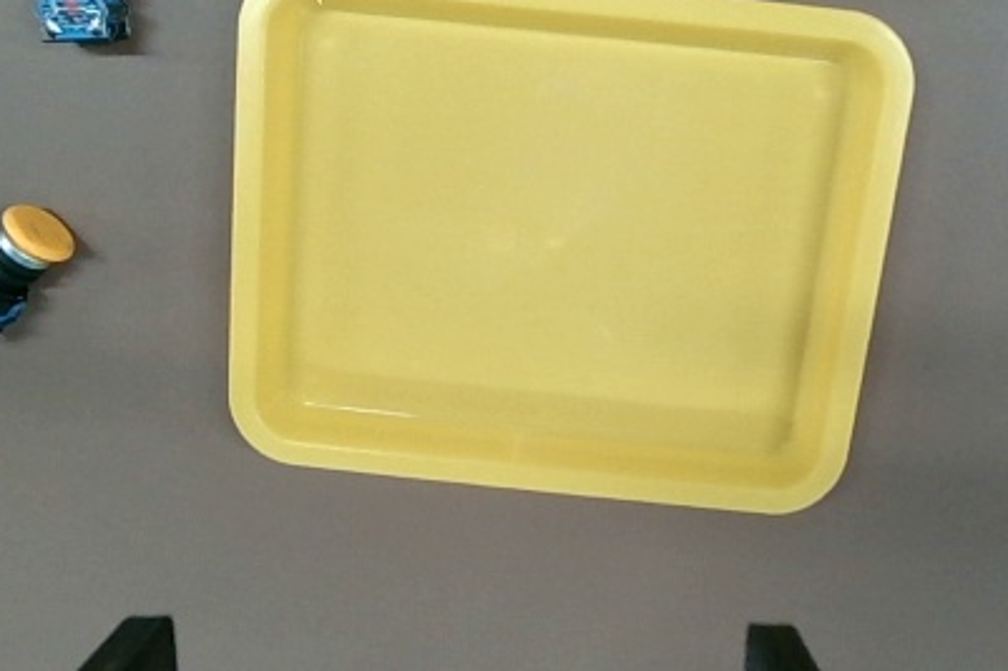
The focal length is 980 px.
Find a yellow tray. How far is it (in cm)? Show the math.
Position in the image: (561, 227)
Endpoints: (234, 204), (882, 268)
Apparent span = √((882 − 234)² + (268 − 204)²) = 651 px
True span ≈ 33.1 cm
Depth = focal length × true span ÷ apparent span = 980 × 33.1 ÷ 651 = 49.8 cm
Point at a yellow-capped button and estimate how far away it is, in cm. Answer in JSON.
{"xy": [31, 227], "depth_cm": 51.0}
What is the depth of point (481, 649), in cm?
58.0
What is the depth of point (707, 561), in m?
0.562
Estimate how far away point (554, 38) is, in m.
0.498
